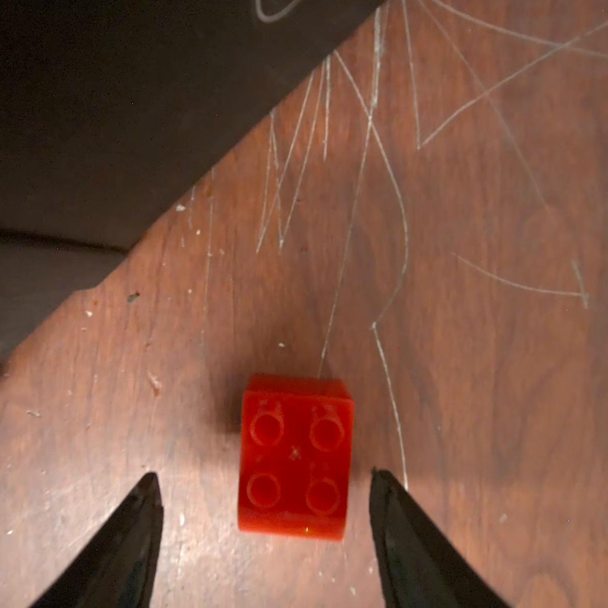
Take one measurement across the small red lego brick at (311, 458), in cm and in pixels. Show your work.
Real size ≈ 3.2 cm
Endpoints: (241, 453), (351, 462)
Size in pixels = √((351 - 241)² + (462 - 453)²) = 110 px
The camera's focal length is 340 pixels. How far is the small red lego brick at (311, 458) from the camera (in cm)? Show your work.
Distance = focal length · real size / size in pixels = 340 · 3.2 / 110 = 9.9 cm
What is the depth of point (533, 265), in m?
0.114
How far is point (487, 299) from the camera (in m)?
0.115
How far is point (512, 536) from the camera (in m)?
0.119
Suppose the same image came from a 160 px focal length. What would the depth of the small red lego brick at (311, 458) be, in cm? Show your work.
Distance = focal length · real size / size in pixels = 160 · 3.2 / 110 = 4.7 cm
